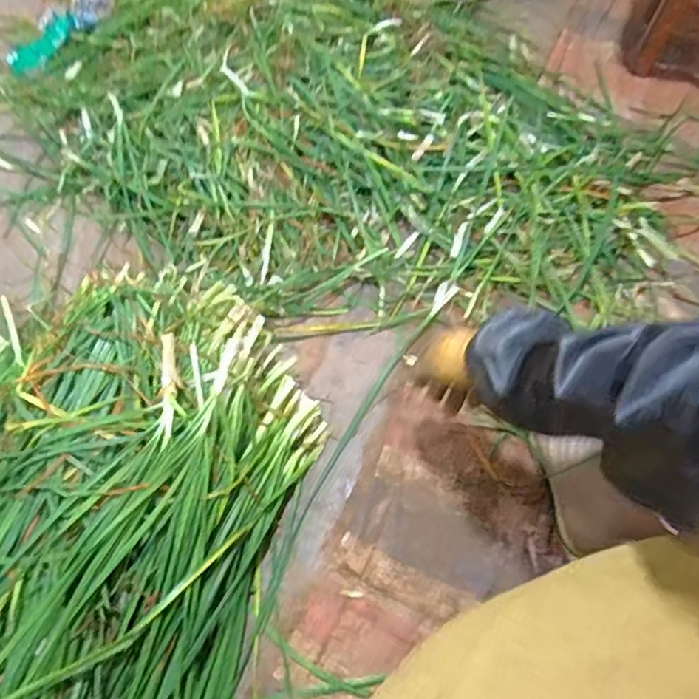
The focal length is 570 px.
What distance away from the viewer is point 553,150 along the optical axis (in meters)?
0.928

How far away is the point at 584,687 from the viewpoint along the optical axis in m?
0.367

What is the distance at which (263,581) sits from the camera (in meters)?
0.690

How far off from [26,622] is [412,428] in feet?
1.572

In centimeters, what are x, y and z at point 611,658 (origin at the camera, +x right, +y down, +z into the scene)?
(17.0, 20.1, 37.5)

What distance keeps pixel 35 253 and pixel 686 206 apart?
1051 millimetres

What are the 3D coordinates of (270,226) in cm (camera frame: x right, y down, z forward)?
(-12.4, -19.2, 88.6)

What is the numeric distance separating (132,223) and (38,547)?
52.9cm

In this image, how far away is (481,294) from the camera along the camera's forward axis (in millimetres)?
841

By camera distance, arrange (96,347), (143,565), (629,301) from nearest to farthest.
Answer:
(143,565) < (96,347) < (629,301)

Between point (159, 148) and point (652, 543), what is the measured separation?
868 mm

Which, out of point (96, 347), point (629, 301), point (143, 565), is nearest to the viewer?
point (143, 565)

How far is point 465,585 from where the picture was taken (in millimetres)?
675

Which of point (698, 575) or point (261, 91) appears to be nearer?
point (698, 575)

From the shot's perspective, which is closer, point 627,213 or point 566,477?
point 566,477

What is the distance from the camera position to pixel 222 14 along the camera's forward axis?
962 millimetres

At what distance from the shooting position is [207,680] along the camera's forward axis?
0.614 metres

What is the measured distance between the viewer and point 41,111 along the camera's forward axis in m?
1.019

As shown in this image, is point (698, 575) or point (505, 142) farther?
point (505, 142)

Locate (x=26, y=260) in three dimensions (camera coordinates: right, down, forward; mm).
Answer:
(-516, -142, 896)

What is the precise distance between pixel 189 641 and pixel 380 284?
53.2 cm

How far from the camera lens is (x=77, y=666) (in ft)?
1.794

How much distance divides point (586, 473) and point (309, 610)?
349mm
